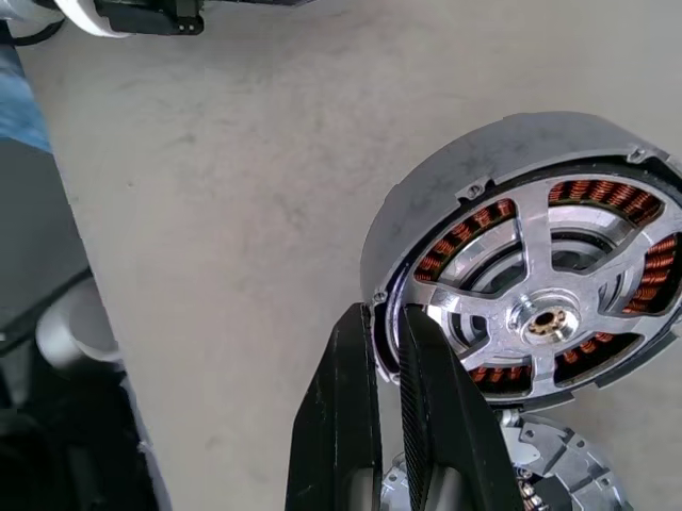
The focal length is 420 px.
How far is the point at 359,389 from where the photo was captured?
0.07 m

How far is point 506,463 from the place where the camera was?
2.41 inches

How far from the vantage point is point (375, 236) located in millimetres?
97

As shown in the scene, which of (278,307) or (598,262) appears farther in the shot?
(278,307)

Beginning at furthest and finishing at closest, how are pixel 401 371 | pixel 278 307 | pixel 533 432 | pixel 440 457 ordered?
pixel 278 307 > pixel 533 432 > pixel 401 371 > pixel 440 457

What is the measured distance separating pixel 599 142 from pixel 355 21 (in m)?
0.18

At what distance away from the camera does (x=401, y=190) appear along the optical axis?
9.6 centimetres

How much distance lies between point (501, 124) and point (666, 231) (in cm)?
4.3

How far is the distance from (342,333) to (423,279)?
26 millimetres

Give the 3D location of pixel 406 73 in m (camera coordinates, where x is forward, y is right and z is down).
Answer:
(0.213, 0.036, -0.093)

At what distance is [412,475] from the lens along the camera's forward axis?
0.07m

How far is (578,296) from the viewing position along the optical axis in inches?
3.81

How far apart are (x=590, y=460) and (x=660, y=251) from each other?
10.1cm

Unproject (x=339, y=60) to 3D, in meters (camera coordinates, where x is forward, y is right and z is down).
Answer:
(0.223, 0.002, -0.104)

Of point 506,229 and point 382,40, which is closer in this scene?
point 506,229

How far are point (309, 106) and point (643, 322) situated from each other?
0.18m

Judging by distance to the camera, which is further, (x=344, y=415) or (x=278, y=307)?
(x=278, y=307)

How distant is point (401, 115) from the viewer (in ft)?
0.69

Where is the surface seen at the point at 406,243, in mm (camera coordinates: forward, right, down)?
(84, 14, -2)

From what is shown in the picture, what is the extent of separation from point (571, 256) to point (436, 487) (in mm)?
63

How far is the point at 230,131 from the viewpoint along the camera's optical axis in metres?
0.23

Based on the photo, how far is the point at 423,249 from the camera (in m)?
0.09

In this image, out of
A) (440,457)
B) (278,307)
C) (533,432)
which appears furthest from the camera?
(278,307)
